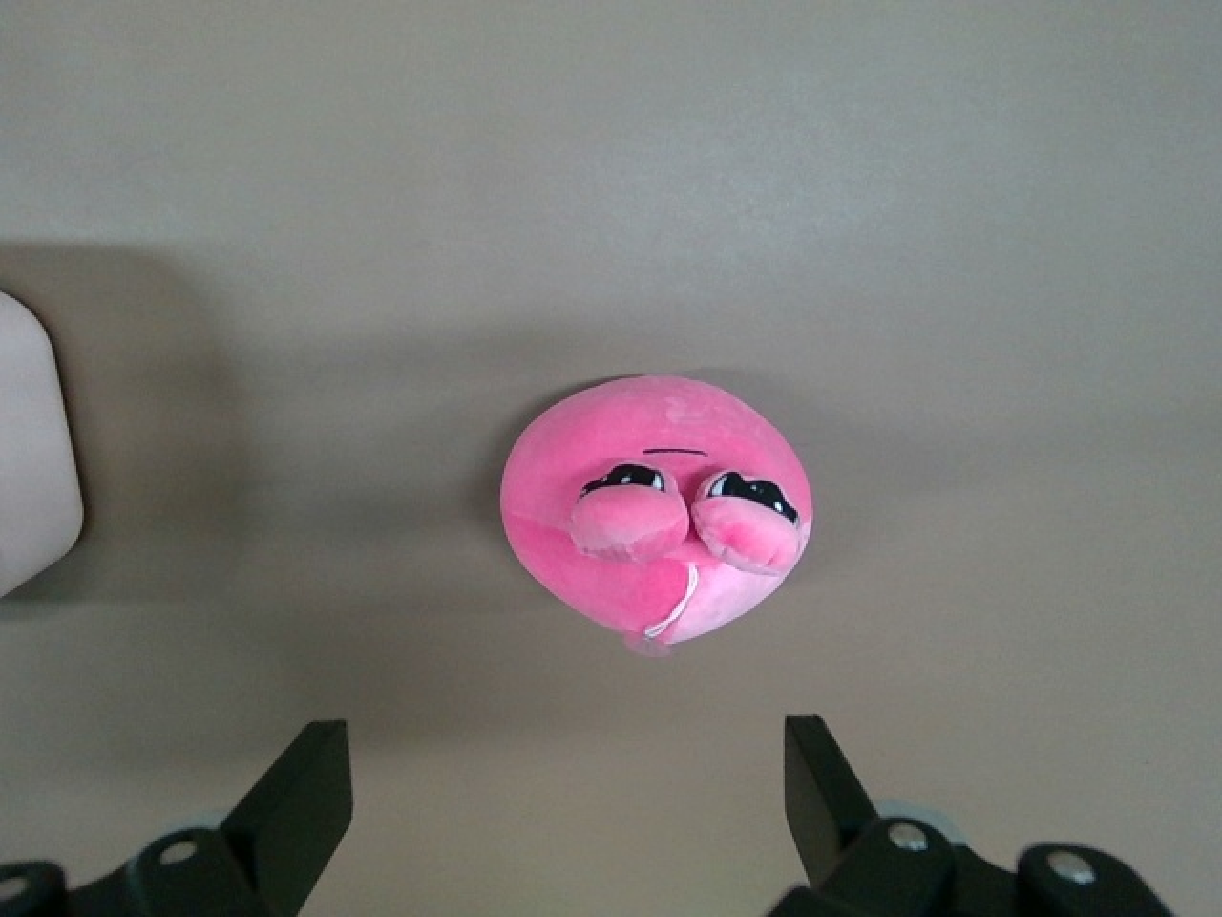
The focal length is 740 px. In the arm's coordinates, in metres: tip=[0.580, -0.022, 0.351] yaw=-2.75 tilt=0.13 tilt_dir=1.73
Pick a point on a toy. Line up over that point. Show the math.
Toy: at (653, 501)
Spot straight below the gripper: (599, 498)
Gap right in the picture ≈ 0.024 m
Gap up in the picture ≈ 0.001 m
Picture right, in the arm's axes = (cos(yaw), sin(yaw)) = (cos(-2.75), sin(-2.75)) = (-0.924, -0.382)
Picture up, in the arm's axes = (-sin(yaw), cos(yaw)) = (0.382, -0.924)
Move = gap right · picture right + gap up · picture up = 0.024 · (-0.924, -0.382) + 0.001 · (0.382, -0.924) = (-0.022, -0.010) m
Goal = tip + move = (0.580, -0.022) + (-0.022, -0.010) = (0.558, -0.032) m
Length of the move = √((-0.022)² + (-0.010)²) = 0.024 m
Lined up before the move (within 0.02 m)? 0.024 ≥ 0.02, so no
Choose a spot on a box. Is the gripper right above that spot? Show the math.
Box: at (27, 449)
Spot straight below the gripper: (599, 498)
Gap right in the picture ≈ -0.350 m
Gap up in the picture ≈ 0.001 m
Picture right, in the arm's axes = (cos(yaw), sin(yaw)) = (cos(-2.75), sin(-2.75)) = (-0.924, -0.382)
Picture up, in the arm's axes = (-sin(yaw), cos(yaw)) = (0.382, -0.924)
Move = gap right · picture right + gap up · picture up = -0.350 · (-0.924, -0.382) + 0.001 · (0.382, -0.924) = (0.324, 0.133) m
Goal = tip + move = (0.580, -0.022) + (0.324, 0.133) = (0.904, 0.111) m
Length of the move = √(0.324² + 0.133²) = 0.350 m
Lined up (within 0.02 m)? 0.350 ≥ 0.02, so no
